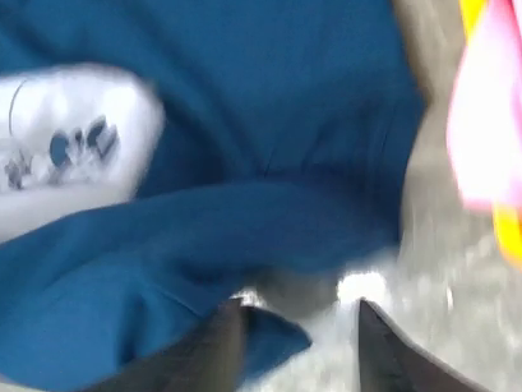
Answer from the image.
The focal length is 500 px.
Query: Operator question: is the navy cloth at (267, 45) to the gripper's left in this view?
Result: Yes.
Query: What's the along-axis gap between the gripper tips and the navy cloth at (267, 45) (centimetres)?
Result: Along the tool axis, the navy cloth at (267, 45) sits beyond the tool tip by 22.2 cm.
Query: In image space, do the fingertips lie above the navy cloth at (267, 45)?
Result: No.
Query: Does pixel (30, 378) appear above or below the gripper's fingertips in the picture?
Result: In the picture, pixel (30, 378) is below the gripper's fingertips.
